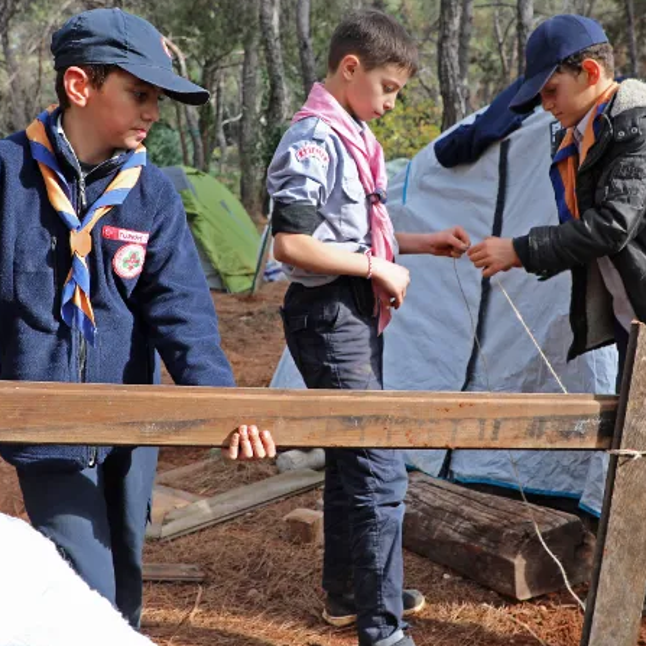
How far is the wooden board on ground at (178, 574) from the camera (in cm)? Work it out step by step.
Edge pixels: (142, 572), (205, 574)
Real span ≈ 22.3 cm
Apparent span = √((205 - 142)² + (574 - 572)²) = 63 px
Focal length ≈ 950 px
Depth = focal length × real span / apparent span = 950 × 22.3 / 63 = 336.3 cm
